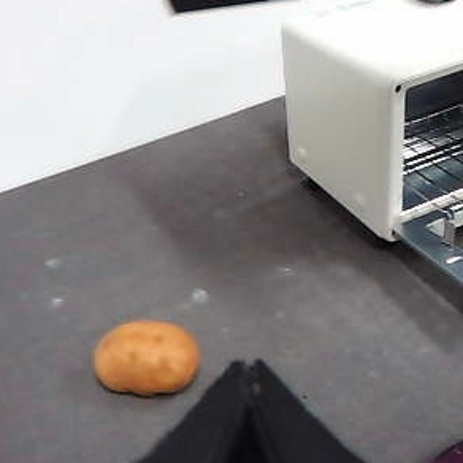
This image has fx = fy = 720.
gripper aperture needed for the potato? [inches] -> Just about 2.6 inches.
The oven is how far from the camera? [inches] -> Estimated at 27.3 inches.
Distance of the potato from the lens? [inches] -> Estimated at 23.5 inches.
